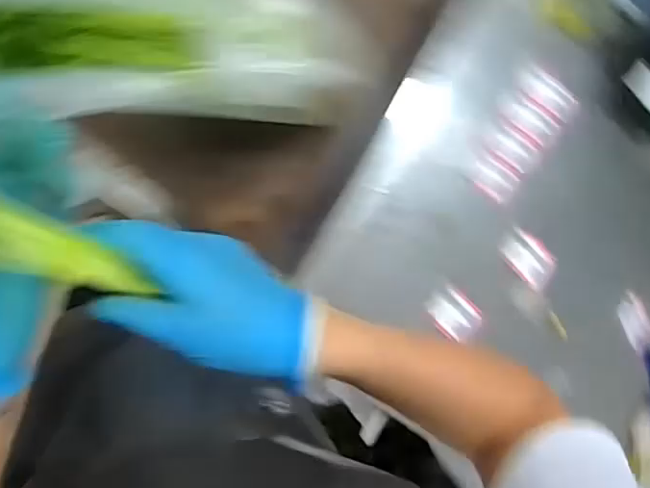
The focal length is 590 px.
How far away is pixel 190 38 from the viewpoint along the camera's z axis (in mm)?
641

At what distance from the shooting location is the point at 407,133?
27.31 inches

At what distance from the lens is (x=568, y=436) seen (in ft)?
1.123

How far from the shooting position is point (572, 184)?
30.30 inches

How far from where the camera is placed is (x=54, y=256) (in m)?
0.298

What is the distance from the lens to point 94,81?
25.60 inches

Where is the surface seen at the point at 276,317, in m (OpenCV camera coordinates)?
(-0.026, 0.039, 0.317)

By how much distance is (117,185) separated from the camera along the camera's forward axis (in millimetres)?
956

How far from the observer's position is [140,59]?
713mm

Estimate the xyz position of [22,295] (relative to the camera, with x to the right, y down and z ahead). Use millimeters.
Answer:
(-163, 29, 291)

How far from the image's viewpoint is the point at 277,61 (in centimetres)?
63.1
